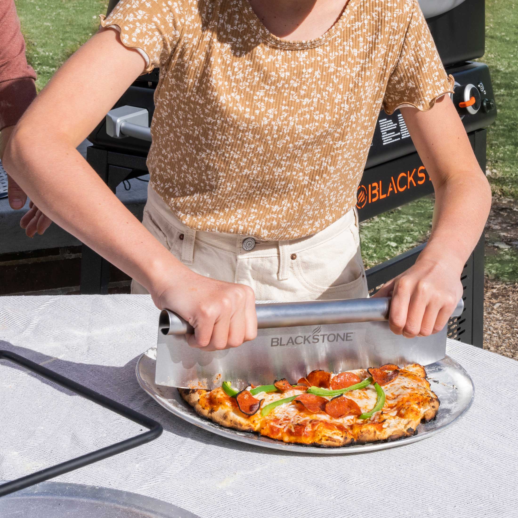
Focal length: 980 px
Query: Please tell me the depth of the spot at (255, 310) as seen from the camera. Give it in meters.
Result: 1.050m.
Query: In this picture, how far from the camera is the pizza rocker cutter at (293, 345) (meters)?
Result: 1.142m.
Query: Give me the depth of the pizza at (325, 407). Give it in meters.
Result: 1.111m.
Query: Tell me the distance from the camera to the round pizza pan at (439, 381). Give it in meters.
Result: 1.175m.
Query: Any idea how far the pepperoni slice at (342, 407) is from the round pizza pan at (439, 381) (meters)?
Result: 0.142m.
Query: How far is the pepperoni slice at (342, 407) from me, looking through this camera (meters)?
Result: 1.107m.
Query: Looking at this photo, would you say the spot at (320, 125) is nearer to the camera than the spot at (297, 427)? Yes or no?
Result: No.
Query: need distance the pizza at (325, 407) to the pizza rocker cutter at (293, 345)
Give it in meters.
Result: 0.082m.
